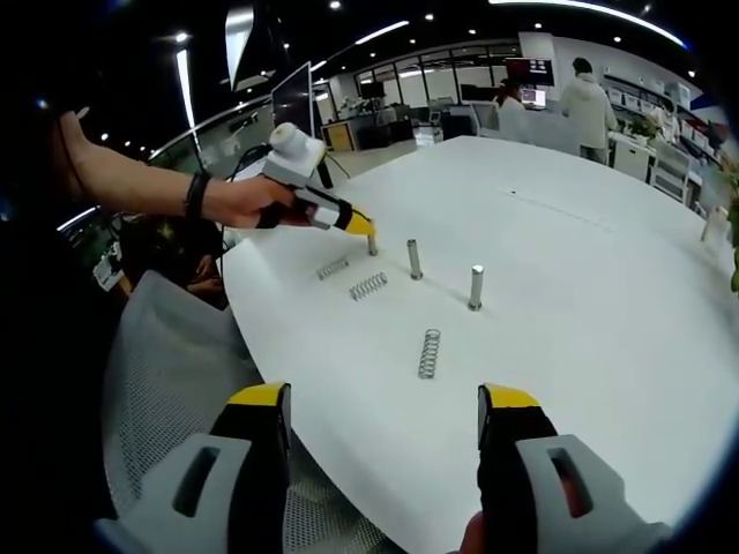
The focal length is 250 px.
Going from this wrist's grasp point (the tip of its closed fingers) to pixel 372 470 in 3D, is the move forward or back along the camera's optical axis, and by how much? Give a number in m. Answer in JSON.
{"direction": "forward", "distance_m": 0.040}

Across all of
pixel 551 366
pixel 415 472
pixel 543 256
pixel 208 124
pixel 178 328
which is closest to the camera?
pixel 415 472

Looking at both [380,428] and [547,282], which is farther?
[547,282]

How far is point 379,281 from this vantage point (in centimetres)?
34.5

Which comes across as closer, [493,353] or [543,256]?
[493,353]

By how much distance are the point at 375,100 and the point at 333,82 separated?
1390mm

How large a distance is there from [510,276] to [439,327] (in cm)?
12.8

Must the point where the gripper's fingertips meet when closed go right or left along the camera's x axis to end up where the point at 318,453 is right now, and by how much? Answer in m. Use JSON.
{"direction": "left", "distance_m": 0.061}

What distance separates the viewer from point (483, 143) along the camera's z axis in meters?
0.86

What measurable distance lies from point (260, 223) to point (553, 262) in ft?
1.40

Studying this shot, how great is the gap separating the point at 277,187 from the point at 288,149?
0.167 feet

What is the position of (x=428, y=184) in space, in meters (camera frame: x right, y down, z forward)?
(0.127, -0.251, 0.581)

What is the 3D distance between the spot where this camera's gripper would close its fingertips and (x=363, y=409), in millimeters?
108

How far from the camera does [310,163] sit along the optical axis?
27.6 cm

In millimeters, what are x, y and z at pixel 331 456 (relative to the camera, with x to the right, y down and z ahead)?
(-43, 160, 180)

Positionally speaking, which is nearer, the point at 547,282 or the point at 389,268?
the point at 547,282

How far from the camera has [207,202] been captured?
0.796 feet

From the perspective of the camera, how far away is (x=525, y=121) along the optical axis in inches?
35.19

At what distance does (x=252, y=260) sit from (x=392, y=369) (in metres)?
0.41

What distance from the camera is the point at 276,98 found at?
23.50 inches

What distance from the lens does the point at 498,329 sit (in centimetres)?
24.3

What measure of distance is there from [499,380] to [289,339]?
0.827 feet

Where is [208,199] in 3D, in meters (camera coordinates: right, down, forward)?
(-0.215, -0.105, 0.241)

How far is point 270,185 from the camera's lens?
271mm

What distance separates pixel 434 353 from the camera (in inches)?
9.50

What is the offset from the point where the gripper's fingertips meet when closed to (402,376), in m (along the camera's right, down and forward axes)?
(0.019, 0.033, 0.105)

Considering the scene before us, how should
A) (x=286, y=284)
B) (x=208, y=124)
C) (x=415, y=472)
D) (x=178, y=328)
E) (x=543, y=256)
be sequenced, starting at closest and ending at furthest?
(x=415, y=472) < (x=178, y=328) < (x=543, y=256) < (x=286, y=284) < (x=208, y=124)
